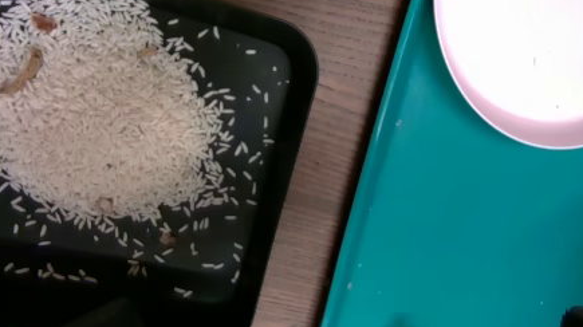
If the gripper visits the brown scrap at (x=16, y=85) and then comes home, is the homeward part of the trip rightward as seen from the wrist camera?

Yes

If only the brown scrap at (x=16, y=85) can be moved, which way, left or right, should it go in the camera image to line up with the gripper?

Right

